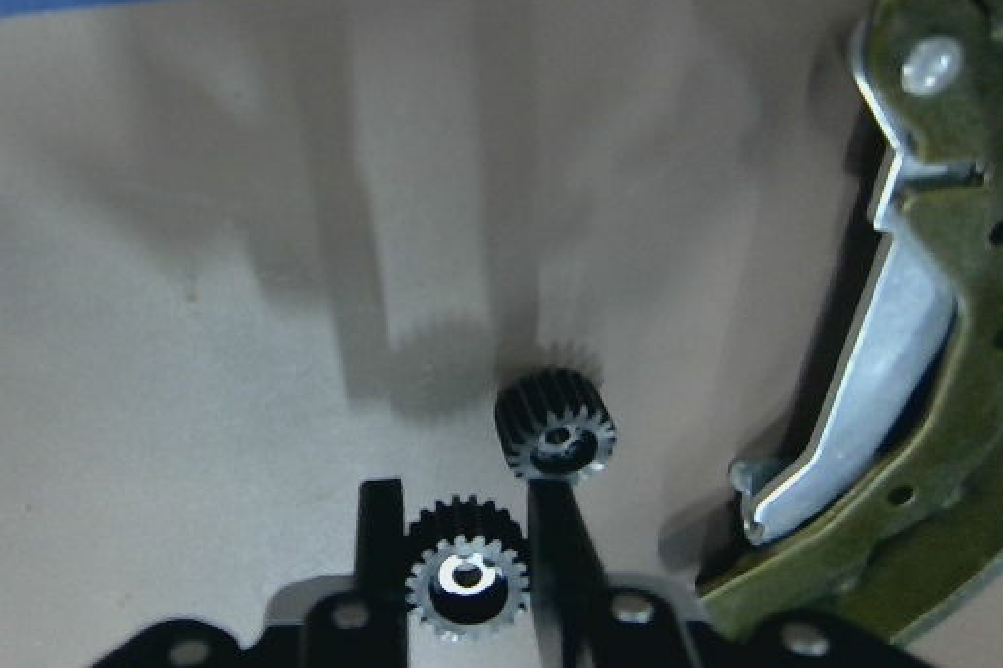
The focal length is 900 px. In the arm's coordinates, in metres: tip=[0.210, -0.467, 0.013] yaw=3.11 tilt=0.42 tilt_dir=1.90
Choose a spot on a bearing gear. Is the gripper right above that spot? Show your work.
Bearing gear: at (462, 583)
Spot straight below the gripper: (464, 535)
Gap right in the image ≈ -0.002 m
Gap up in the image ≈ -0.004 m
Image right, in the arm's axes = (cos(yaw), sin(yaw)) = (cos(3.11), sin(3.11)) = (-1.000, 0.032)
Image up, in the arm's axes = (-sin(yaw), cos(yaw)) = (-0.032, -1.000)
Move = gap right × image right + gap up × image up = -0.002 × (-1.000, 0.032) + (-0.004) × (-0.032, -1.000) = (0.002, 0.004) m
Goal = tip + move = (0.210, -0.467) + (0.002, 0.004) = (0.212, -0.463) m
Length of the move = √(0.002² + 0.004²) = 0.004 m
Lined up (within 0.02 m)? 0.004 < 0.02, so yes
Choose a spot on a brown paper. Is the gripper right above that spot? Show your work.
Brown paper: at (254, 129)
Spot straight below the gripper: (464, 535)
Gap right in the image ≈ -0.029 m
Gap up in the image ≈ 0.073 m
Image right, in the arm's axes = (cos(yaw), sin(yaw)) = (cos(3.11), sin(3.11)) = (-1.000, 0.032)
Image up, in the arm's axes = (-sin(yaw), cos(yaw)) = (-0.032, -1.000)
Move = gap right × image right + gap up × image up = -0.029 × (-1.000, 0.032) + 0.073 × (-0.032, -1.000) = (0.027, -0.074) m
Goal = tip + move = (0.210, -0.467) + (0.027, -0.074) = (0.237, -0.541) m
Length of the move = √(0.027² + (-0.074)²) = 0.079 m
Lined up (within 0.02 m)? 0.079 ≥ 0.02, so no
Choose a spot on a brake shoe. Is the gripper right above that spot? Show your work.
Brake shoe: at (916, 326)
Spot straight below the gripper: (464, 535)
Gap right in the image ≈ 0.086 m
Gap up in the image ≈ 0.028 m
Image right, in the arm's axes = (cos(yaw), sin(yaw)) = (cos(3.11), sin(3.11)) = (-1.000, 0.032)
Image up, in the arm's axes = (-sin(yaw), cos(yaw)) = (-0.032, -1.000)
Move = gap right × image right + gap up × image up = 0.086 × (-1.000, 0.032) + 0.028 × (-0.032, -1.000) = (-0.087, -0.025) m
Goal = tip + move = (0.210, -0.467) + (-0.087, -0.025) = (0.123, -0.492) m
Length of the move = √((-0.087)² + (-0.025)²) = 0.091 m
Lined up (within 0.02 m)? 0.091 ≥ 0.02, so no
